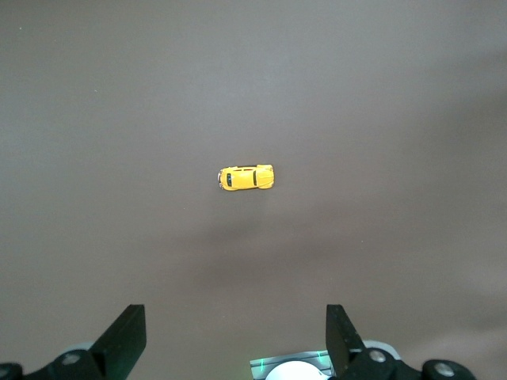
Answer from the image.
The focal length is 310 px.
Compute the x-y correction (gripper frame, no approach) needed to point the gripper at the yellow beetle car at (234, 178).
left by 3.1 cm, up by 5.3 cm
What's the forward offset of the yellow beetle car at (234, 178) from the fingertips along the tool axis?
43.4 cm
